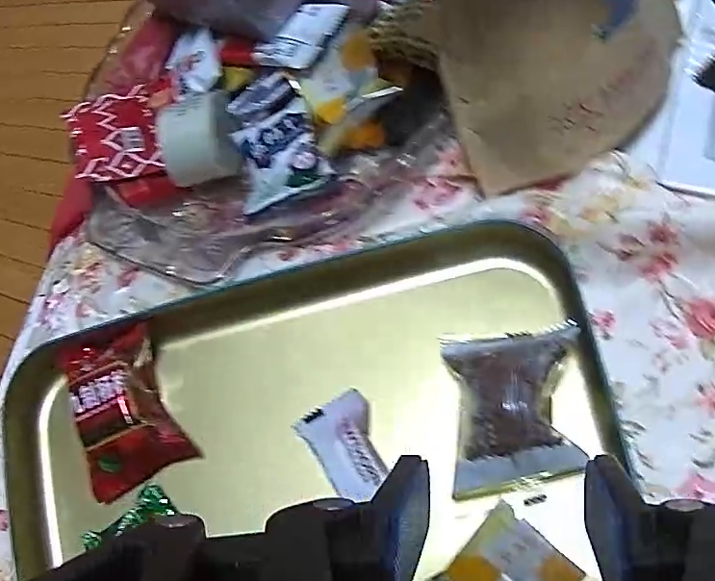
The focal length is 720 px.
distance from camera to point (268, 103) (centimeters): 38.9
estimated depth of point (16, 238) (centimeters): 87.0
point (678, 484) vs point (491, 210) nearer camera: point (678, 484)
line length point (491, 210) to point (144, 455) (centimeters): 20.7
